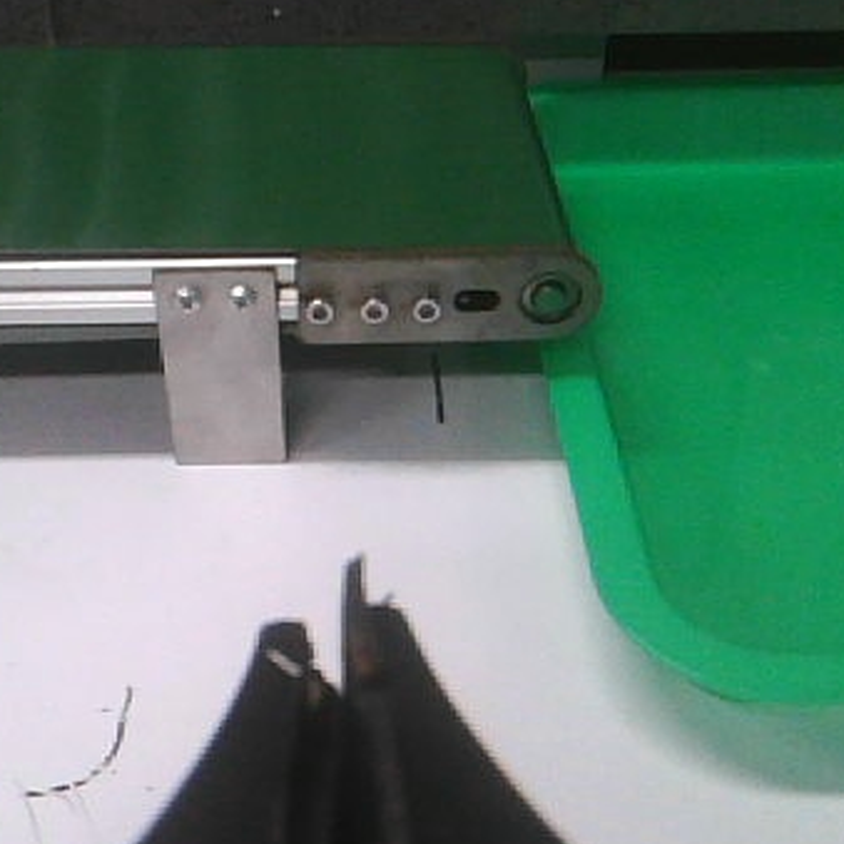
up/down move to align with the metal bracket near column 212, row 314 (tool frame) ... Down by 0.031 m
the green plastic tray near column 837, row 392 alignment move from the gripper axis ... Right by 0.158 m, then down by 0.069 m
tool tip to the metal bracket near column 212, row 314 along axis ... 0.220 m
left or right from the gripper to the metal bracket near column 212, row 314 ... Left
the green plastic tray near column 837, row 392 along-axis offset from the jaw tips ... 0.261 m
